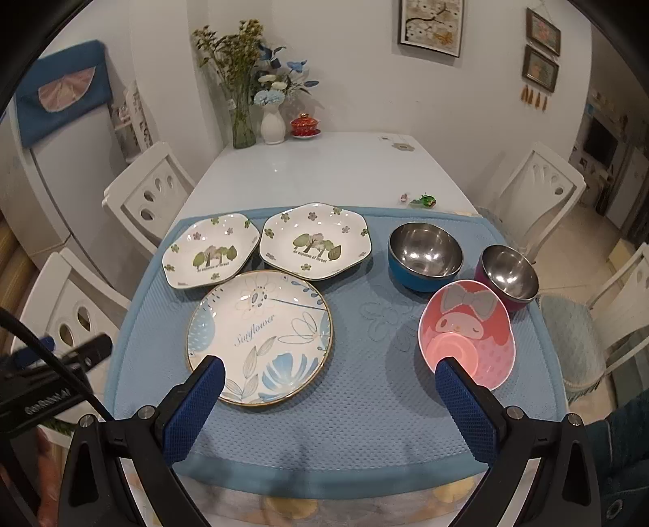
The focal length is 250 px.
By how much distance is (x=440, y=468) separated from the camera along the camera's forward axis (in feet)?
0.716

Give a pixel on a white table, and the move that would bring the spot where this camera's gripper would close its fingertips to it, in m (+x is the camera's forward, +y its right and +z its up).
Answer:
(308,170), offset (0.528, -0.052, 0.367)

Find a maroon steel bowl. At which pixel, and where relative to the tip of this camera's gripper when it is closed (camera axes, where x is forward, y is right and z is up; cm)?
(509, 278), offset (22.4, 32.0, 5.1)

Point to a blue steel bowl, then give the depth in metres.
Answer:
[424,256], 0.395 metres

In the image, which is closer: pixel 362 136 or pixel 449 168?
pixel 362 136

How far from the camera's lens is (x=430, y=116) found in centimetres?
82.2

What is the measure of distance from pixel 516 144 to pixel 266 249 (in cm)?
134.0

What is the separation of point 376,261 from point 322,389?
233 mm

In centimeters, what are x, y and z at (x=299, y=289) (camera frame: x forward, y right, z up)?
(36.0, -3.9, -0.4)

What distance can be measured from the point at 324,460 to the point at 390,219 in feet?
1.459

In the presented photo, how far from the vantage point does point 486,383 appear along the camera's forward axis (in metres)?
0.250

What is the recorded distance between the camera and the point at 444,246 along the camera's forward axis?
37.7 cm

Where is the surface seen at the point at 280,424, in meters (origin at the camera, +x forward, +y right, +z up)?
(0.265, -0.056, -0.166)

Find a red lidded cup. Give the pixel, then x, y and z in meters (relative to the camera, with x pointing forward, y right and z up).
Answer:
[304, 124], at (0.778, -0.081, 0.600)

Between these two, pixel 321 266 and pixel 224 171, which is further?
pixel 224 171

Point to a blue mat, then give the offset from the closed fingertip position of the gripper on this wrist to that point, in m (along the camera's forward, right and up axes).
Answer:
[365, 405], offset (0.149, 0.046, -0.109)

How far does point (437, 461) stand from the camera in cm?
22.4

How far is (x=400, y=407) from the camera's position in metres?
0.274

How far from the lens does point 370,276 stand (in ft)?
1.315

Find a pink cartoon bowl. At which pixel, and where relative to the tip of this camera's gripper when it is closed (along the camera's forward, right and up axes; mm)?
[467,333], offset (189, 203, -31)

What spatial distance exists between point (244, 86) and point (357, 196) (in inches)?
24.80

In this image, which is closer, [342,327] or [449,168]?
[342,327]

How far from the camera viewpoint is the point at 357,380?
29.8cm
